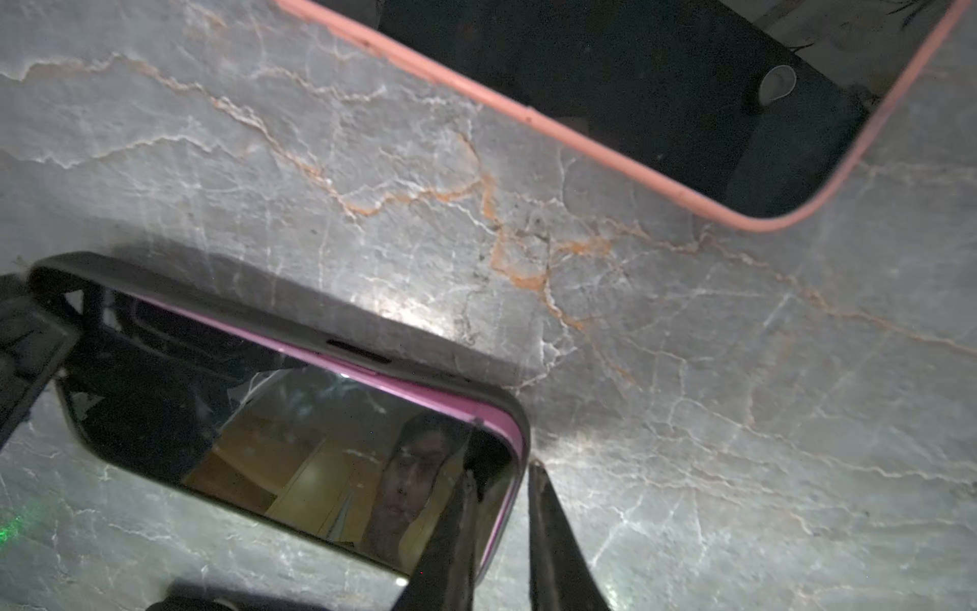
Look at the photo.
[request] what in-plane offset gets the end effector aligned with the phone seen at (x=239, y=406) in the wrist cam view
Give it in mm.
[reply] I'd say 80 mm to the left and 10 mm up.
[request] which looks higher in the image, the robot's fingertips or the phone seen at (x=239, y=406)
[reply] The phone seen at (x=239, y=406) is higher in the image.
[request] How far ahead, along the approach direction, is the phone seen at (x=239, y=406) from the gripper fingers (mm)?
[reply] 20 mm or so.
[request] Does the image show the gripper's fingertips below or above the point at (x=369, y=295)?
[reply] The gripper's fingertips appear below the point at (x=369, y=295) in the image.
